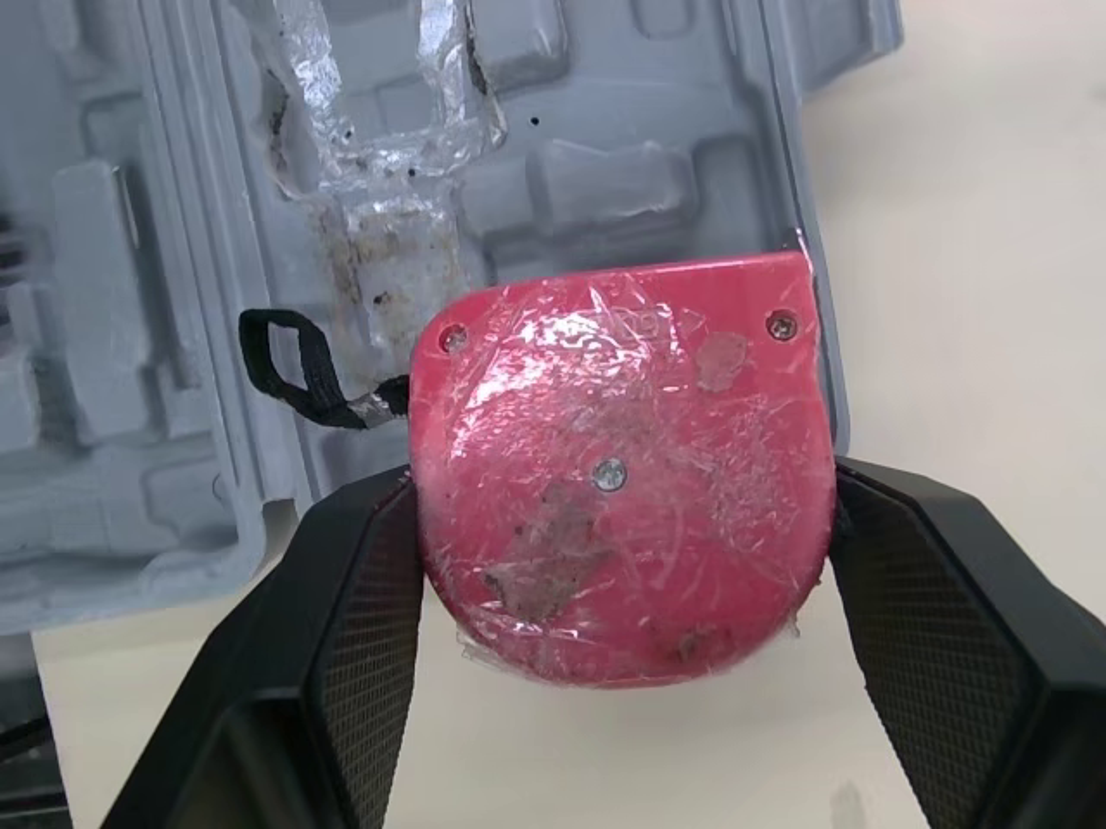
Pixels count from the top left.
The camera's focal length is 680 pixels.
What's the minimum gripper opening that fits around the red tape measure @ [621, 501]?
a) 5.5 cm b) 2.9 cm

a

